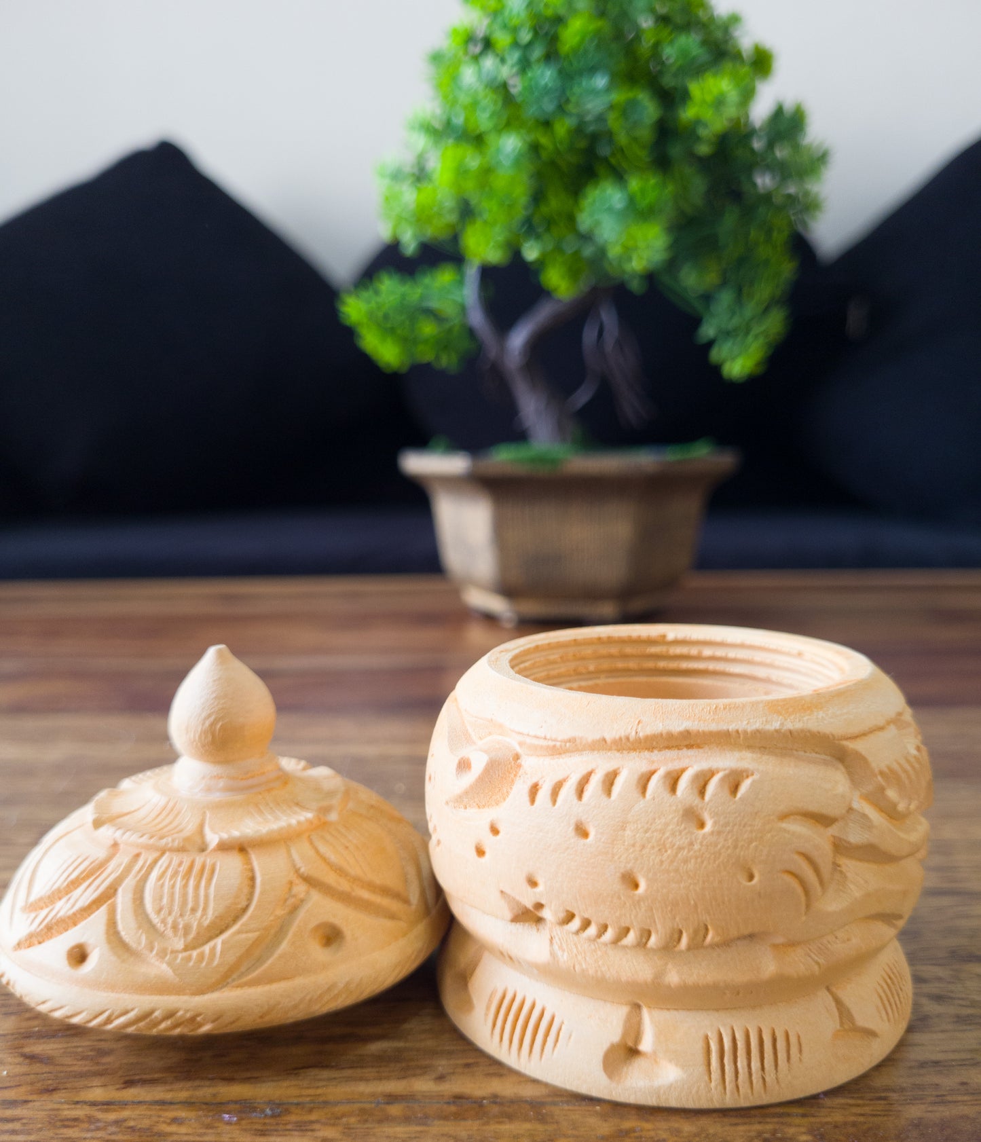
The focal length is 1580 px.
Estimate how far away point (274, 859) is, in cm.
33.1
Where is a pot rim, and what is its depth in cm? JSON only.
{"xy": [635, 720], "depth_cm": 30.3}
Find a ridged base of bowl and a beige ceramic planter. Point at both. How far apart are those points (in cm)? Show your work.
Ridged base of bowl: pixel (675, 1036), depth ≈ 31.1 cm
Beige ceramic planter: pixel (679, 861), depth ≈ 29.6 cm
Offset across the image ≈ 3.7 cm
Depth offset = 31.1 - 29.6 = 1.5 cm
Distance = √(offset across the image² + depth offset²) = √(3.7² + 1.5²) = 4.0 cm
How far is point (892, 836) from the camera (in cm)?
31.2
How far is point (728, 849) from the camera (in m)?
0.296
